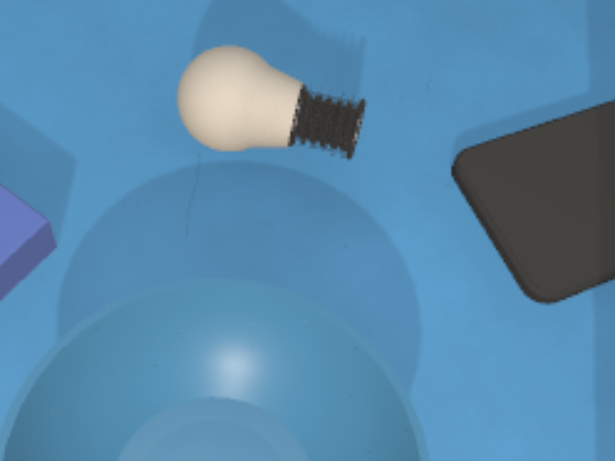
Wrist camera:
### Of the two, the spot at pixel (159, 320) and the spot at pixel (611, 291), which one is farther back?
the spot at pixel (611, 291)

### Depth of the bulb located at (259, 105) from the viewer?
306 millimetres or so.

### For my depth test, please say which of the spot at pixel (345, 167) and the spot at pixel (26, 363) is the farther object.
It's the spot at pixel (345, 167).

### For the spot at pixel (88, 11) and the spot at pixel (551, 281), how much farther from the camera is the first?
About 47 millimetres further away.

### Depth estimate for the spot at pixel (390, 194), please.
Estimated at 334 millimetres.

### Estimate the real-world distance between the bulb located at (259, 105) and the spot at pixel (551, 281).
Just about 133 millimetres.

